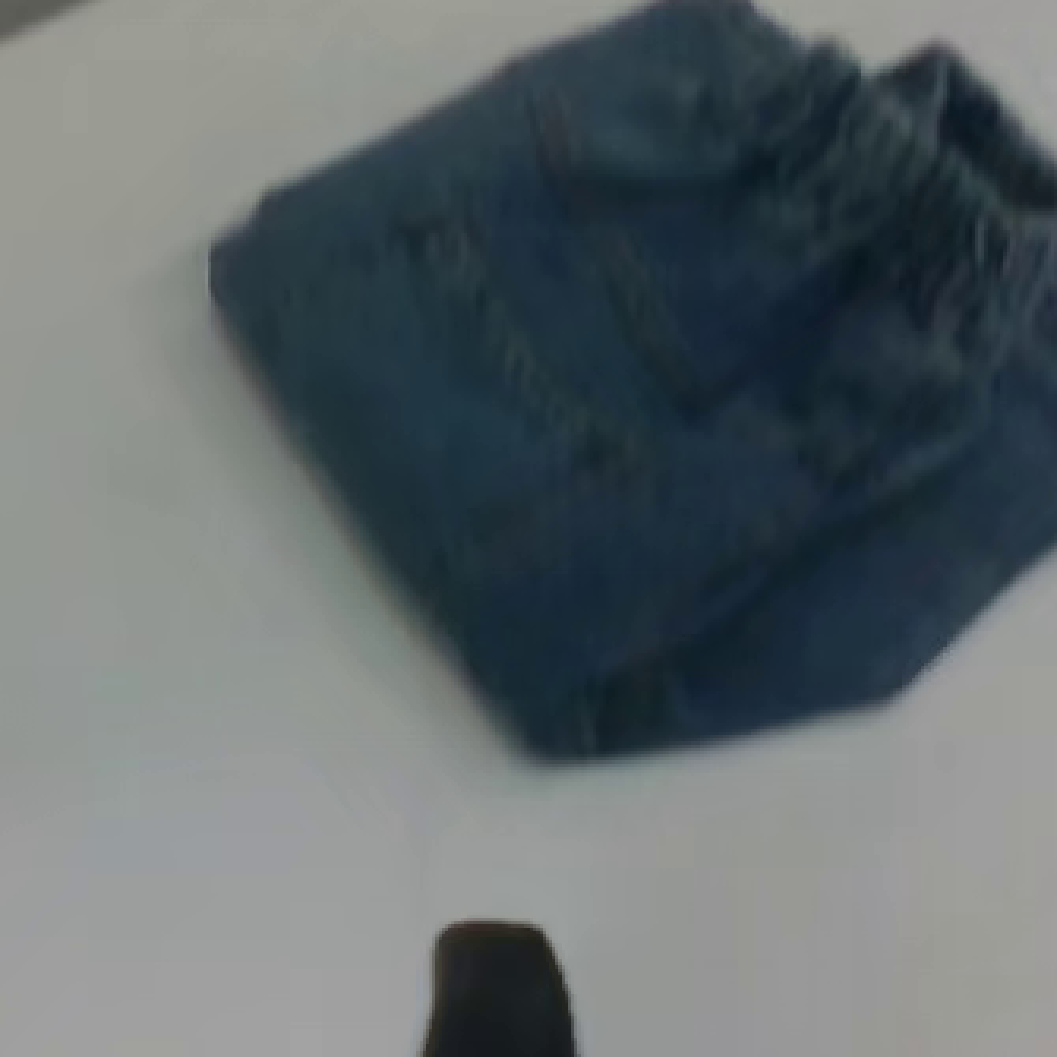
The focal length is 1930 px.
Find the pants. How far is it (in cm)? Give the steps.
Location: (670, 364)
Opposite edges: (382, 564), (1056, 160)
Size in the image = √((1056 - 382)² + (564 - 160)²) = 786 px
True size ≈ 25.0 cm
Distance from the camera = focal length · true size / size in the image = 1930 · 25.0 / 786 = 61.4 cm
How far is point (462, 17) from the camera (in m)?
0.74
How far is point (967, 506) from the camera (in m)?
0.63
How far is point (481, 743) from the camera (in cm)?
62.6
